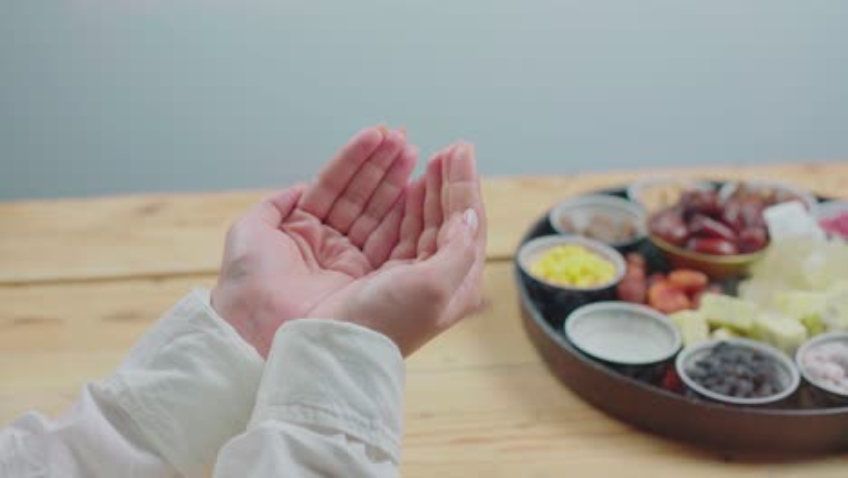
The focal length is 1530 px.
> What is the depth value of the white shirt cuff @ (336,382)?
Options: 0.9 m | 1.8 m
0.9 m
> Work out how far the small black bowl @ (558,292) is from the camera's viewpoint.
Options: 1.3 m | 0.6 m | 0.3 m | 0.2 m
1.3 m
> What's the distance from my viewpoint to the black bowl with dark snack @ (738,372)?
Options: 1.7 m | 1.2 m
1.2 m
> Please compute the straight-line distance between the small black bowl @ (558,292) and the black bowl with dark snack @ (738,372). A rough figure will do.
0.2 m
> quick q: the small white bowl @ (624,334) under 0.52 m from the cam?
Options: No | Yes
No
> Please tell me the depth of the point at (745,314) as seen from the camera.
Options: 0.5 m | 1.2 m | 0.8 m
1.2 m
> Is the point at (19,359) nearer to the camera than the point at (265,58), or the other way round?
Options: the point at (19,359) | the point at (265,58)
the point at (19,359)
